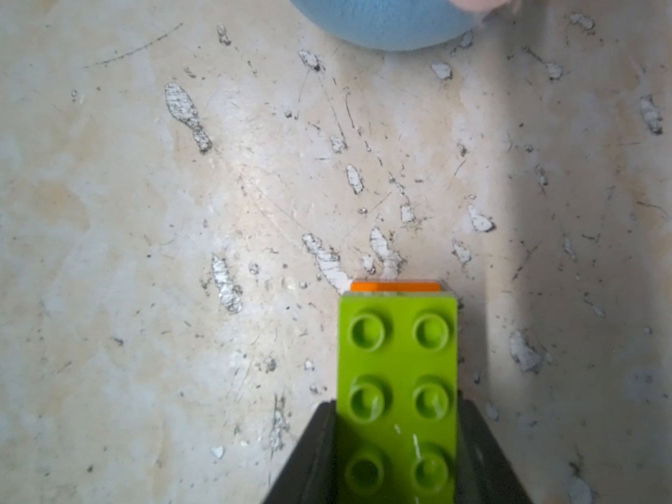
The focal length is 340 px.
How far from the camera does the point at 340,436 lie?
7.9 centimetres

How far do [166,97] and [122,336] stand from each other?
0.255 feet

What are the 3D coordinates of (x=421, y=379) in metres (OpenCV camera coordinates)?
(0.020, 0.026, 0.075)

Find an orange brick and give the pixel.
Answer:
[395, 286]

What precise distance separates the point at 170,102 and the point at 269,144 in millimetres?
37

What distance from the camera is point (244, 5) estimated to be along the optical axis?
4.61 inches

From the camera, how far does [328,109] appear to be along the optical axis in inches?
4.51

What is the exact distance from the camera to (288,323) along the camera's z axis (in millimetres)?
120

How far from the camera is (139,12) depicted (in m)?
0.123

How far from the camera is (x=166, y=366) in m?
0.127

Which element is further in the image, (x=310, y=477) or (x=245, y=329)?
(x=245, y=329)

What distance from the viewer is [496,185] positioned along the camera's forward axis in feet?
0.353

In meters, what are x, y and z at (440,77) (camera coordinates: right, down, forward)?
(0.036, -0.056, 0.108)

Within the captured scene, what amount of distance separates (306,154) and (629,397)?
135 mm

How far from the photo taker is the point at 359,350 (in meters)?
0.078

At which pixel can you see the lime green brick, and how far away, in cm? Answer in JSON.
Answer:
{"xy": [397, 341], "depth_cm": 7.7}

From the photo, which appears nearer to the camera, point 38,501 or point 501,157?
point 501,157

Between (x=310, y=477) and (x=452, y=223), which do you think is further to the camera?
(x=452, y=223)

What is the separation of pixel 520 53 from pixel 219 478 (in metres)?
0.170
